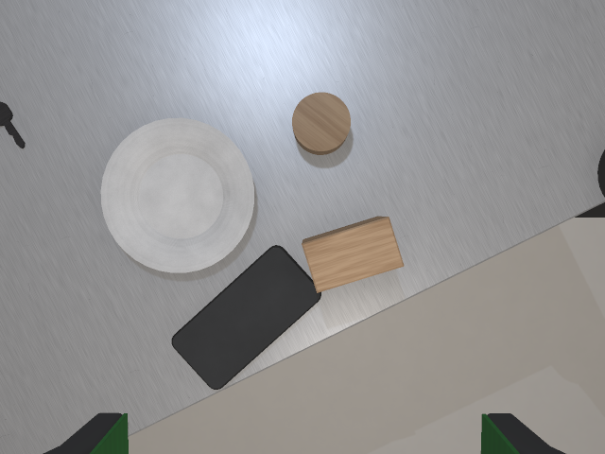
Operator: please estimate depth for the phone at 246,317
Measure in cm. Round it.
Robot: 42 cm
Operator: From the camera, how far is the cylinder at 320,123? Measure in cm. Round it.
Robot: 40 cm
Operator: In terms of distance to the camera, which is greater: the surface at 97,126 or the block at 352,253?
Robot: the surface at 97,126
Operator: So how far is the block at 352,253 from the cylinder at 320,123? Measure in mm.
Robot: 130 mm
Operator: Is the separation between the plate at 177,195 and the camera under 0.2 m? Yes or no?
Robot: no
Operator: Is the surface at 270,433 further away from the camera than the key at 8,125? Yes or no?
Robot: yes
